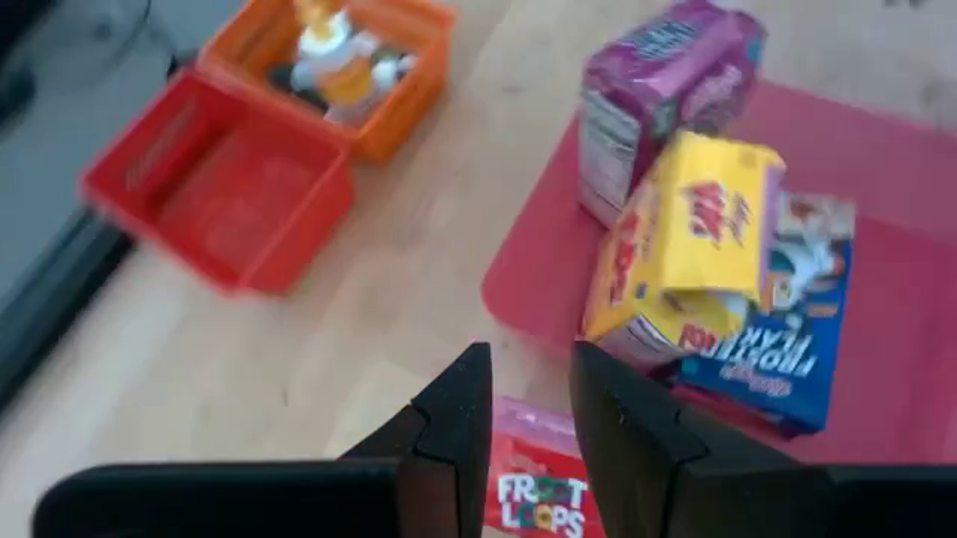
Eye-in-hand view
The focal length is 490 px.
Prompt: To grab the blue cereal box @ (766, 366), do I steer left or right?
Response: Right

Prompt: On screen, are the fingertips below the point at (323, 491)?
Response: No

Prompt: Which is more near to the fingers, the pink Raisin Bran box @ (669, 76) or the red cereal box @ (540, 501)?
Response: The red cereal box

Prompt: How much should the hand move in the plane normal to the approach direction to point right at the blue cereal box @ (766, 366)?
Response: Right: 12.6 cm, down: 6.5 cm

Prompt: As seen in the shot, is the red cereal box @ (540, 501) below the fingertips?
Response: Yes

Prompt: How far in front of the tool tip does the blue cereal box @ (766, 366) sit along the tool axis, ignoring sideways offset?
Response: Approximately 10.6 cm

